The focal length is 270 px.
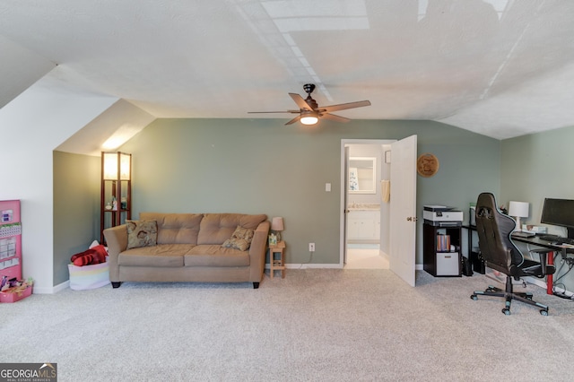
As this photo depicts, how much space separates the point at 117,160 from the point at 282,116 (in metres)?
2.58

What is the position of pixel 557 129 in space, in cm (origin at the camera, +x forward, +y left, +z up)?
(344, -349, 79)

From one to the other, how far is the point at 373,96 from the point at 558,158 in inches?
101

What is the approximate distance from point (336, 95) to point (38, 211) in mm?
3872

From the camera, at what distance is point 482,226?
10.2 ft

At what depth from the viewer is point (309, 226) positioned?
4328mm

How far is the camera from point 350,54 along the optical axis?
2146 mm

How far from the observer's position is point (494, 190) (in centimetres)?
434

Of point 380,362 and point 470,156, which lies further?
point 470,156

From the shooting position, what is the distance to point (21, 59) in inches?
82.5

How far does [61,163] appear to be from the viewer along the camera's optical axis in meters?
3.40

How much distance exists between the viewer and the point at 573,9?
1.55 m

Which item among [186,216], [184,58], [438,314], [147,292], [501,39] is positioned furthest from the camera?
[186,216]

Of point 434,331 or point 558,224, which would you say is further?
point 558,224

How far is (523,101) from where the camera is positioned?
301 centimetres

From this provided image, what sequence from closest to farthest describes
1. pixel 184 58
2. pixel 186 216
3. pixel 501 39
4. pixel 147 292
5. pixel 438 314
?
pixel 501 39 → pixel 184 58 → pixel 438 314 → pixel 147 292 → pixel 186 216

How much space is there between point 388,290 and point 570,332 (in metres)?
1.62

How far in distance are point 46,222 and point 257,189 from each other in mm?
2730

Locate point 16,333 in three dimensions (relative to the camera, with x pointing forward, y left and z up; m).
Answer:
(2.39, 2.43, -1.28)

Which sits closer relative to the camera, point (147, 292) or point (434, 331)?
point (434, 331)

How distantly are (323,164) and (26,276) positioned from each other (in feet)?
13.8

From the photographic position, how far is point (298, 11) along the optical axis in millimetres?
1630

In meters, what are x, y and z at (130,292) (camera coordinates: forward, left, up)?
(3.32, 1.95, -1.27)
